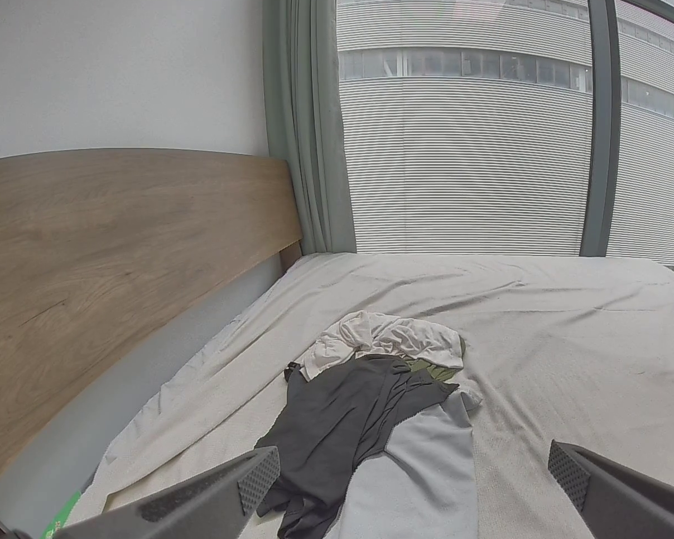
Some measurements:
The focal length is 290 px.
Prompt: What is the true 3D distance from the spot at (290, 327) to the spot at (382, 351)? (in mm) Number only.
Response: 297

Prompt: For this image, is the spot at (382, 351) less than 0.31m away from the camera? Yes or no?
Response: No.

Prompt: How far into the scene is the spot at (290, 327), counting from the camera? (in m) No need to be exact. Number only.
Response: 0.76

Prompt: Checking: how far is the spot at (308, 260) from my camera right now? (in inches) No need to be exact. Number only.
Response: 53

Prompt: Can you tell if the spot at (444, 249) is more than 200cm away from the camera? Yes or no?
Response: No.

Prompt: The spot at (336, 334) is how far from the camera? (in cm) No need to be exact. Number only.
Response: 59

